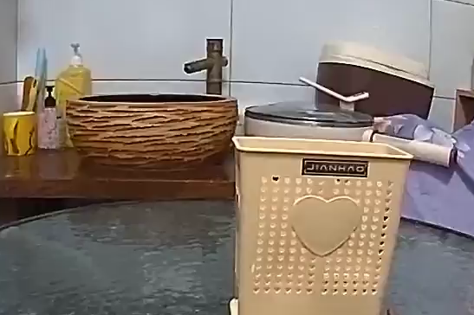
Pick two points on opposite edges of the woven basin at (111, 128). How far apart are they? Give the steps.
True span: about 35.2 cm
Opposite edges: (68, 130), (235, 130)
Apparent span = 235 - 68 = 167 px
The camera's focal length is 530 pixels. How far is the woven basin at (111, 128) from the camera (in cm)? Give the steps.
Depth = focal length * true span / apparent span = 530 * 35.2 / 167 = 111.7 cm
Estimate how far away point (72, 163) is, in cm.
118.6
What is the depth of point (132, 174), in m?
1.073
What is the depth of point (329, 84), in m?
1.247
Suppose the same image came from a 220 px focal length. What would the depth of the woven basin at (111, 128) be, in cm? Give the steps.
Depth = focal length * true span / apparent span = 220 * 35.2 / 167 = 46.4 cm
